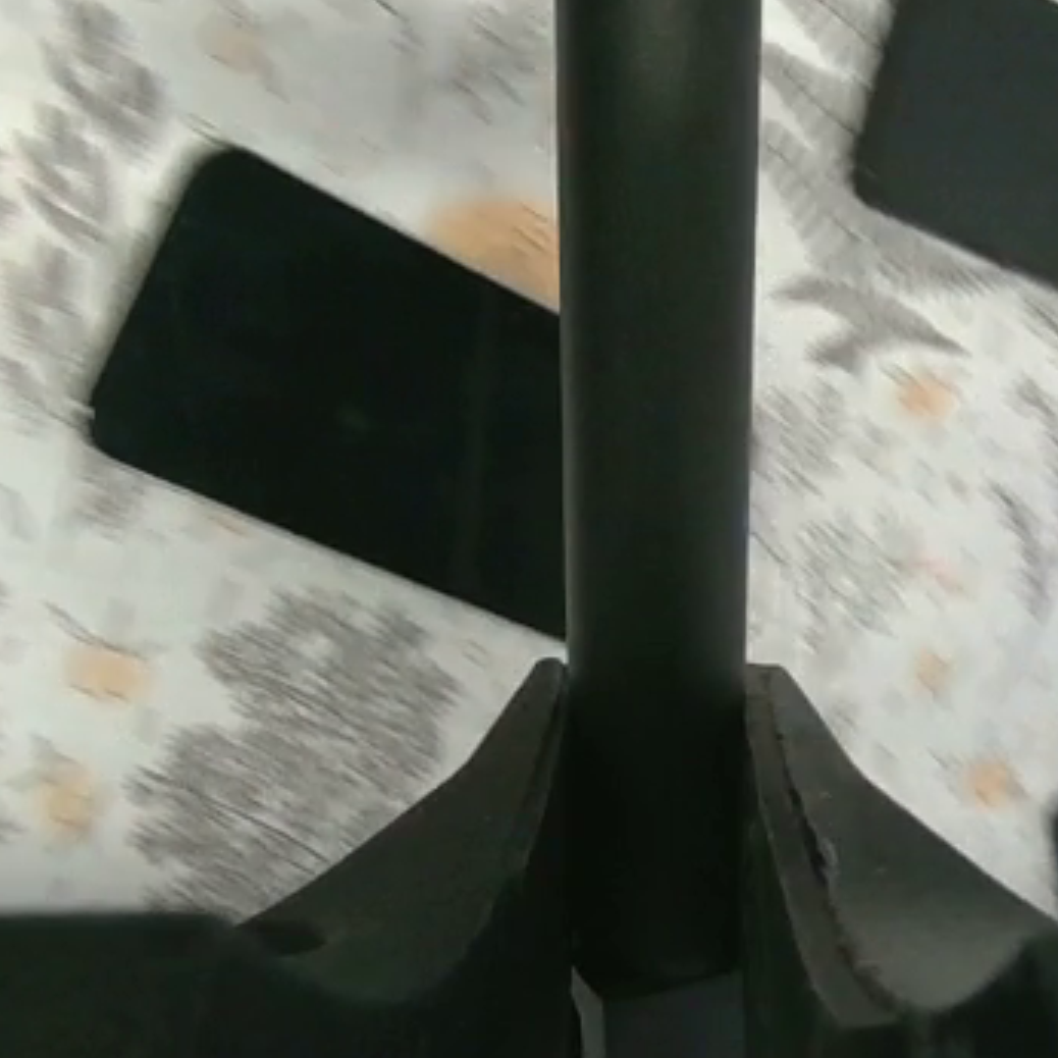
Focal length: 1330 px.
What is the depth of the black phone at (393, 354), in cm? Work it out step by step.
True size ≈ 6.9 cm
Opposite edges: (314, 541), (438, 251)
Size in pixels = √((438 - 314)² + (541 - 251)²) = 315 px
Depth = focal length · true size / size in pixels = 1330 · 6.9 / 315 = 29.1 cm
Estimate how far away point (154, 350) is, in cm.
27.0
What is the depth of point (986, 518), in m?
0.38
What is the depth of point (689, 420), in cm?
11.1
